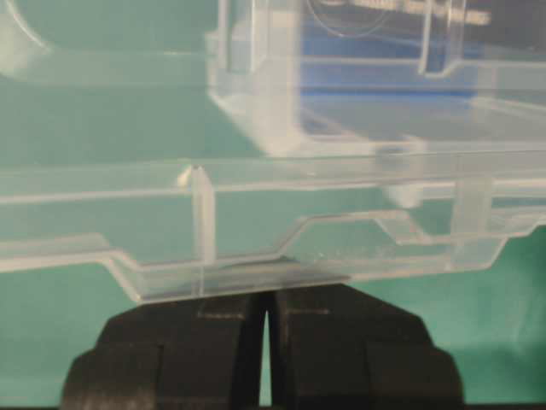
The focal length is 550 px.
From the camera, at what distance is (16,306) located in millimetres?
362

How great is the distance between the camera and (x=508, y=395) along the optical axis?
0.455m

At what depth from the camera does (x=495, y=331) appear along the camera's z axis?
43.7cm

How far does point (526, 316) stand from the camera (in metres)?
0.438

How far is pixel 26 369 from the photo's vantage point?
37.4cm

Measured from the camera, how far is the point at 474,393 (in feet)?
1.479

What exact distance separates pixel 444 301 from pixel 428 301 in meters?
0.013

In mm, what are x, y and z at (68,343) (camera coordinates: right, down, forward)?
(-136, 88, 375)

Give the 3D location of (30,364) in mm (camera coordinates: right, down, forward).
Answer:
(-161, 102, 374)

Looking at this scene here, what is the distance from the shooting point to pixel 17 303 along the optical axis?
36.1 centimetres

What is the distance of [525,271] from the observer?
0.426 m

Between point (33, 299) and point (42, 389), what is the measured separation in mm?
66

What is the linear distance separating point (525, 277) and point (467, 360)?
0.261 feet

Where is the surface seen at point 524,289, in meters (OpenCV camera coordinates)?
(0.198, 0.059, 0.431)

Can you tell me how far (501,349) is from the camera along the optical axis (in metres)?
0.442

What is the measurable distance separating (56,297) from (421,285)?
0.257 metres
